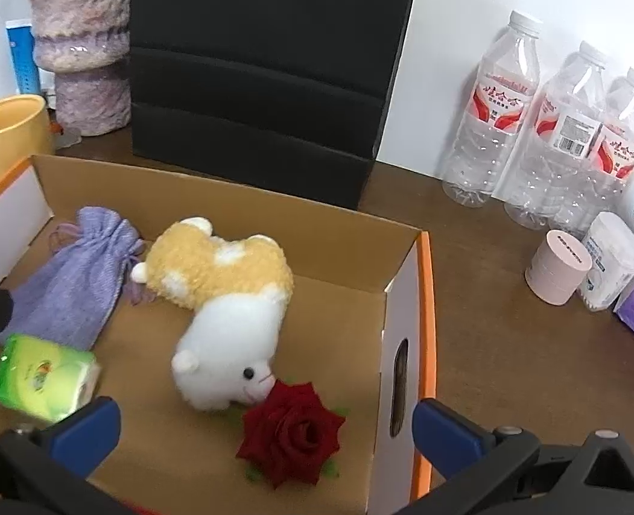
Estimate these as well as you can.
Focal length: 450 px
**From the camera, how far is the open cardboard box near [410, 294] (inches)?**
About 11.8 in.

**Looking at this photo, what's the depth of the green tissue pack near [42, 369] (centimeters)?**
It's roughly 23.1 cm from the lens.

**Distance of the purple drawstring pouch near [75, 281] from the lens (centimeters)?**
About 28.2 cm from the camera.

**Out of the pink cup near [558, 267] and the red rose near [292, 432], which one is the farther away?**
Farther: the pink cup

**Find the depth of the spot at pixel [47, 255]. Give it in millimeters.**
The depth is 327 mm.

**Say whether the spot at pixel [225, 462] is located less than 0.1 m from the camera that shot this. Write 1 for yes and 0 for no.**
0

